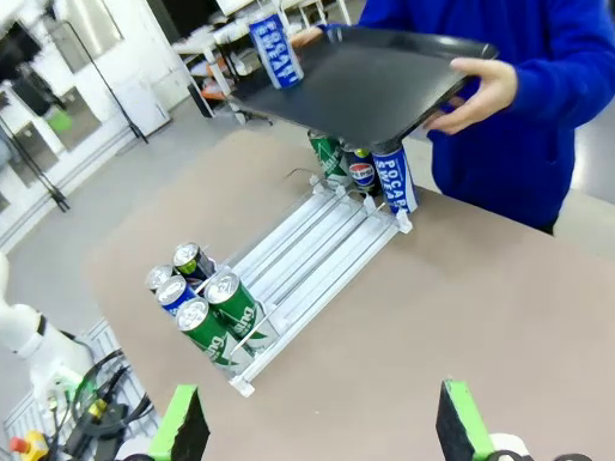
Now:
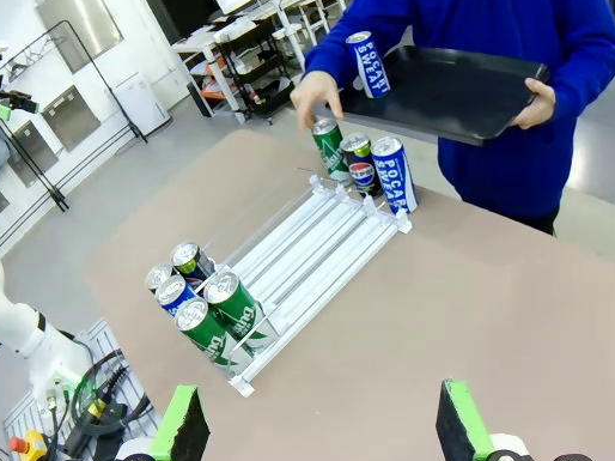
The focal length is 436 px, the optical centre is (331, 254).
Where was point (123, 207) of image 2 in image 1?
[124, 208]
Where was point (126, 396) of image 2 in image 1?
[127, 397]
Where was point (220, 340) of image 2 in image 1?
[221, 340]
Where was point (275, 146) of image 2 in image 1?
[276, 147]
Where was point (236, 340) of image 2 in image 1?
[236, 340]
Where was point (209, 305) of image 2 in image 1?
[210, 306]
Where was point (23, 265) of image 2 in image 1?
[24, 265]
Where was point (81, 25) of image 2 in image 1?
[82, 26]
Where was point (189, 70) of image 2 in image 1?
[190, 70]
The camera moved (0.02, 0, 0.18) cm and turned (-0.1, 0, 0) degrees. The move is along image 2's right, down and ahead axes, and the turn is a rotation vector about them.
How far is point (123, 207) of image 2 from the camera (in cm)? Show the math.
Same point in image 1: (124, 208)
Lens distortion: too large to triangulate
Estimated depth ≈ 307.8 cm
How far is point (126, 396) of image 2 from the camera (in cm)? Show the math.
Same point in image 1: (127, 397)
Lens distortion: too large to triangulate
Estimated depth ≈ 86.3 cm
